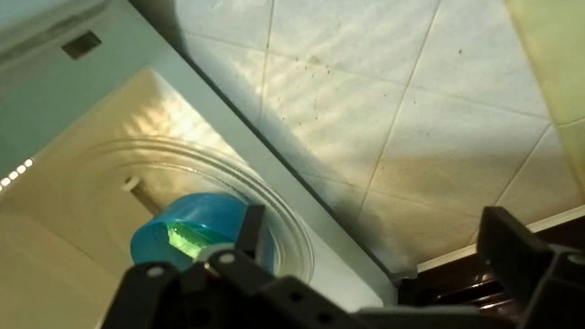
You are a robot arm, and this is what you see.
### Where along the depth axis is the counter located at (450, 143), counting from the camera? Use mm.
Estimated at 317 millimetres.

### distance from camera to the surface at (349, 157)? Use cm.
It's roughly 35 centimetres from the lens.

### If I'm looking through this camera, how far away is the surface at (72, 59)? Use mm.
Depth: 234 millimetres.

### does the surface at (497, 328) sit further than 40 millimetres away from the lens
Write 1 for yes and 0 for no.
1

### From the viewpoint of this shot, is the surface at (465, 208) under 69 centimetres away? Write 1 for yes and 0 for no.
1

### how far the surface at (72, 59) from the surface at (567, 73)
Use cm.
approx 31 centimetres

